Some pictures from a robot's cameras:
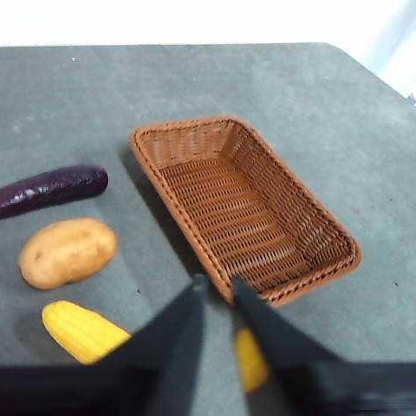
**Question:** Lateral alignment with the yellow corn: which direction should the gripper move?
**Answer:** left

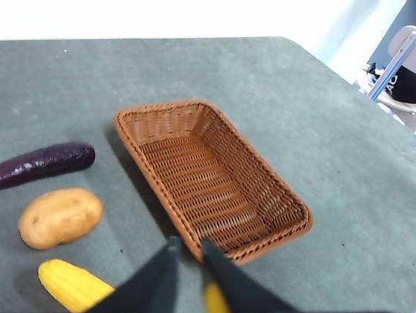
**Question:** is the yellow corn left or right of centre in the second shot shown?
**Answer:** left

